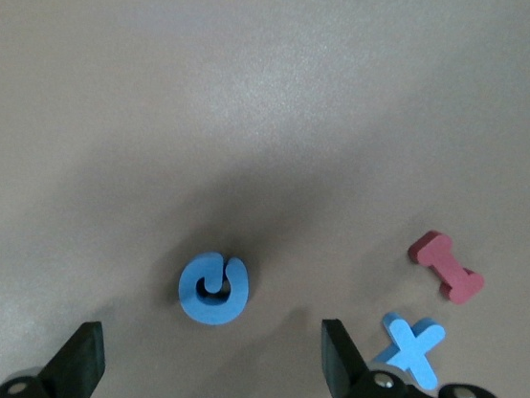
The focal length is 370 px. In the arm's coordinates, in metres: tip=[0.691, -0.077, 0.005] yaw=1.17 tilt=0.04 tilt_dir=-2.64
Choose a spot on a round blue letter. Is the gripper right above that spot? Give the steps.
Round blue letter: at (213, 288)
Going straight down, the gripper lands at: (213, 323)
Gap right in the picture ≈ 0.000 m
Gap up in the picture ≈ 0.016 m
Picture right, in the arm's axes = (cos(yaw), sin(yaw)) = (cos(1.17), sin(1.17)) = (0.390, 0.921)
Picture up, in the arm's axes = (-sin(yaw), cos(yaw)) = (-0.921, 0.390)
Move = gap right × picture right + gap up × picture up = 0.000 × (0.390, 0.921) + 0.016 × (-0.921, 0.390) = (-0.015, 0.006) m
New position = tip + move = (0.691, -0.077) + (-0.015, 0.006) = (0.676, -0.071) m
Distance to move = √((-0.015)² + 0.006²) = 0.016 m
Lined up (within 0.02 m)? 0.016 < 0.02, so yes
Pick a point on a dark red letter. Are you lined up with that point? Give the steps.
Dark red letter: at (446, 266)
Going straight down, the gripper lands at: (213, 323)
Gap right in the picture ≈ 0.102 m
Gap up in the picture ≈ 0.026 m
Picture right, in the arm's axes = (cos(yaw), sin(yaw)) = (cos(1.17), sin(1.17)) = (0.390, 0.921)
Picture up, in the arm's axes = (-sin(yaw), cos(yaw)) = (-0.921, 0.390)
Move = gap right × picture right + gap up × picture up = 0.102 × (0.390, 0.921) + 0.026 × (-0.921, 0.390) = (0.016, 0.104) m
New position = tip + move = (0.691, -0.077) + (0.016, 0.104) = (0.707, 0.027) m
Distance to move = √(0.016² + 0.104²) = 0.105 m
Lined up (within 0.02 m)? 0.105 ≥ 0.02, so no
